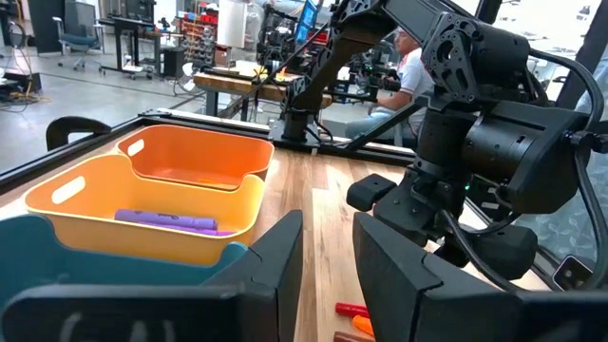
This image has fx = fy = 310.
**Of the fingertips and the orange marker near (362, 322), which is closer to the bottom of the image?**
The orange marker near (362, 322).

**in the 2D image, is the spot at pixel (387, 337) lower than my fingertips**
Yes.

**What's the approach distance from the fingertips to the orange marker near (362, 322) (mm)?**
139 mm.

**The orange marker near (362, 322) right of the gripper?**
Yes.

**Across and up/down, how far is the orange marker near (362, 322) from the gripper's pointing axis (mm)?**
Right: 45 mm, down: 189 mm.

